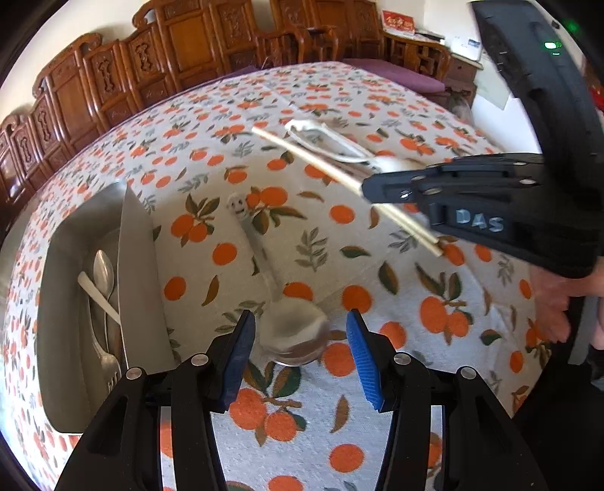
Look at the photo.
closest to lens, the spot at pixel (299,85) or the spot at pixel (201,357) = the spot at pixel (201,357)
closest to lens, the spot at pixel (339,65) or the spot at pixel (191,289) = the spot at pixel (191,289)
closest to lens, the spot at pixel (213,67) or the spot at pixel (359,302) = the spot at pixel (359,302)
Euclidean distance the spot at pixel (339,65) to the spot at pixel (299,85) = 0.263 m
